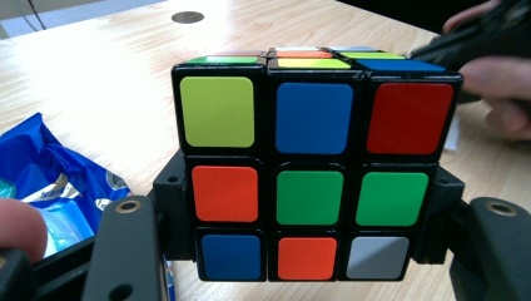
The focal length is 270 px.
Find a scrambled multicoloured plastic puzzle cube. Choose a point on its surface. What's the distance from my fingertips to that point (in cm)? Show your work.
Where the fingertips would meet: pixel (289, 155), depth ≈ 11.2 cm
Scrambled multicoloured plastic puzzle cube: pixel (314, 123), depth ≈ 6.2 cm
Ahead = object depth − fingertip depth = 6.2 − 11.2 = -5.0 cm
Right of the fingertips ≈ 0.2 cm
Down from the fingertips ≈ -0.8 cm
Distance = √(ahead² + right² + down²) = √((-5.0)² + 0.2² + (-0.8)²) = 5.1 cm
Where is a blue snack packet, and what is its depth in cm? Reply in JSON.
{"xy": [50, 178], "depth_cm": 17.7}
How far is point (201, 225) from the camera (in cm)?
7.4
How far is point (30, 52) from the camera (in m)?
0.32
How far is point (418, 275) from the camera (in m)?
0.16
